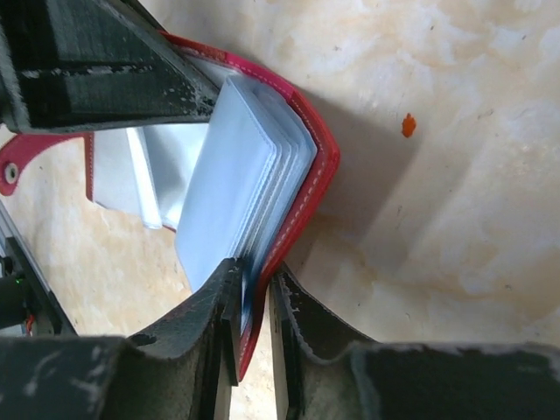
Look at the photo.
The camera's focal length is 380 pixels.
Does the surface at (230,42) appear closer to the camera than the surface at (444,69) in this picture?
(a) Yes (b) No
(b)
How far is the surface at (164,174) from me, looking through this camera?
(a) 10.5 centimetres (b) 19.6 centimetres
(b)
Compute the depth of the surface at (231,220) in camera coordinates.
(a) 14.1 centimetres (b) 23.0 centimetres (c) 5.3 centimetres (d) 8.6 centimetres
(a)
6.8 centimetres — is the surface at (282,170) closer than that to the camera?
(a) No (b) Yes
(a)
